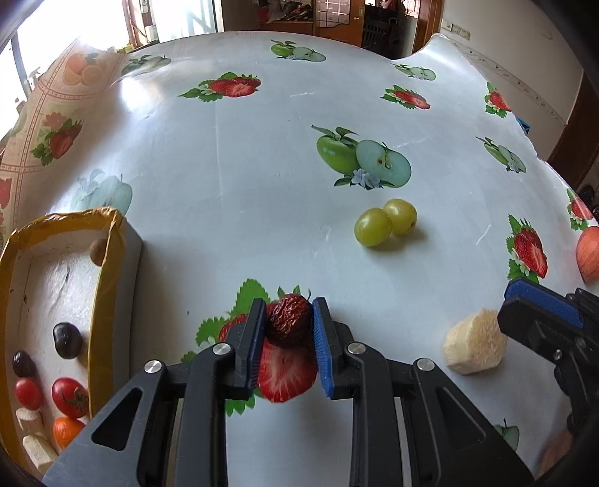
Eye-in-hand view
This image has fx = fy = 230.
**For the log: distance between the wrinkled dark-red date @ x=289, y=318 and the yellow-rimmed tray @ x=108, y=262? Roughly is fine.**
11cm.

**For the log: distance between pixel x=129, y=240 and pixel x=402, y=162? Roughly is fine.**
24cm.

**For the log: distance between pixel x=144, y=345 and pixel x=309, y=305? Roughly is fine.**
11cm.

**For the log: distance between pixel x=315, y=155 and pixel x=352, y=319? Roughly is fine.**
13cm.

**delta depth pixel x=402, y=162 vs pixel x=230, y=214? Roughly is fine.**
3cm.

